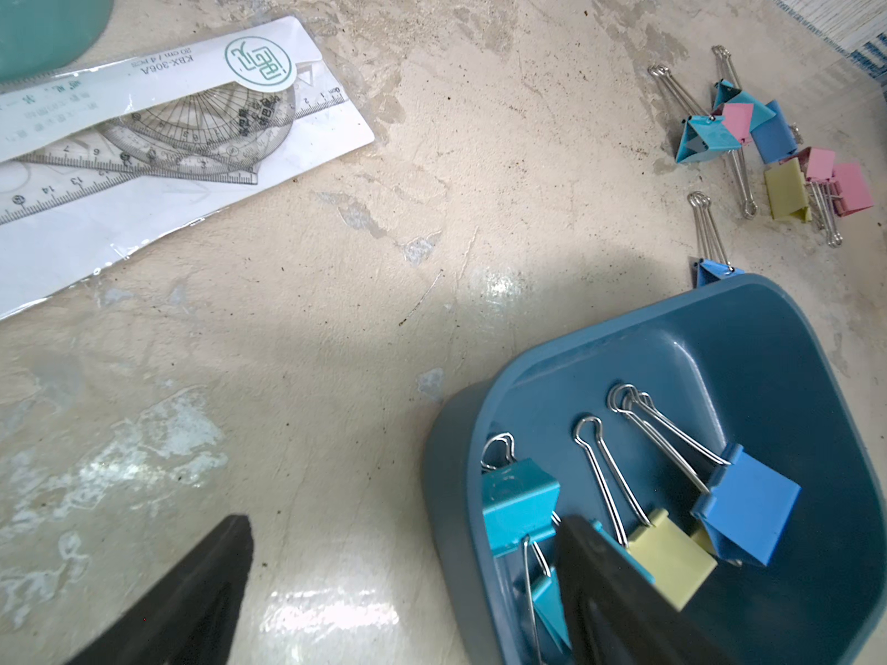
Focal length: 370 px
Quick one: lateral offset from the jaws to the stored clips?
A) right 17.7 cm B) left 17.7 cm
A
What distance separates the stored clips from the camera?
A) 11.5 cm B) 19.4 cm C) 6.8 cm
B
